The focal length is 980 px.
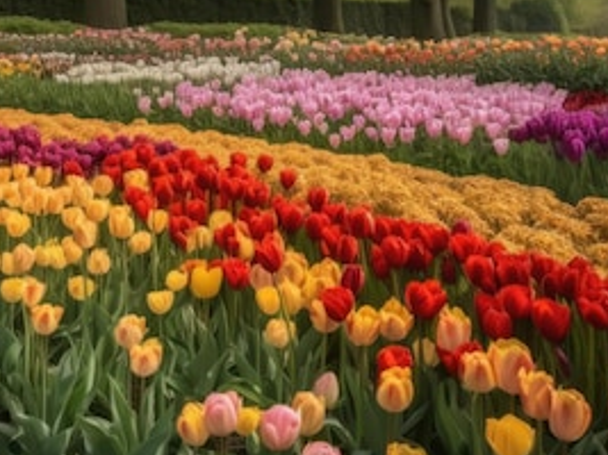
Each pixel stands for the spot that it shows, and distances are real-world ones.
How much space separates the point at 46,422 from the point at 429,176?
3522 mm

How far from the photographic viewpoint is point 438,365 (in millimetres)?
2974

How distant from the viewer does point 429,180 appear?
5867mm

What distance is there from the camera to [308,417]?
2144 millimetres

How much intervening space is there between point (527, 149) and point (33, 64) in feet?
31.5

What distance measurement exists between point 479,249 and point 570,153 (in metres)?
3.31

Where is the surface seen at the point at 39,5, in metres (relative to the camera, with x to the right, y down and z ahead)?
(-8.34, -7.02, 30.11)

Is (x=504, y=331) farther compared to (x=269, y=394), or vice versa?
(x=269, y=394)

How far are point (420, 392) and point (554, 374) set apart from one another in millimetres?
379

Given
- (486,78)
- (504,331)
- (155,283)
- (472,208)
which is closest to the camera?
(504,331)

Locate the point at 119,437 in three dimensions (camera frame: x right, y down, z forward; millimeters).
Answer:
(-511, 584, 2675)

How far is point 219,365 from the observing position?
120 inches

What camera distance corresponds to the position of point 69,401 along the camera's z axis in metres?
2.98

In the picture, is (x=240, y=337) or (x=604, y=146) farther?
(x=604, y=146)

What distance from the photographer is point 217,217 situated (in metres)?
3.83

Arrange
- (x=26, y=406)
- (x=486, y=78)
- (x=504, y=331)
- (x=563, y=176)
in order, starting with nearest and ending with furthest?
1. (x=504, y=331)
2. (x=26, y=406)
3. (x=563, y=176)
4. (x=486, y=78)

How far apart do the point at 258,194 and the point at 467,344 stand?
2.08m

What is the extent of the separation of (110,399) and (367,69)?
11.0 metres

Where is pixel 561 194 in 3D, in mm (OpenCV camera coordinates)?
(1476, -192, 5832)

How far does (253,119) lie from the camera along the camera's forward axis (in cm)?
791

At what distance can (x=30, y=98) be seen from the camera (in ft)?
34.7

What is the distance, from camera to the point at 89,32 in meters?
19.3

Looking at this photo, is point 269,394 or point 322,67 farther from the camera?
point 322,67
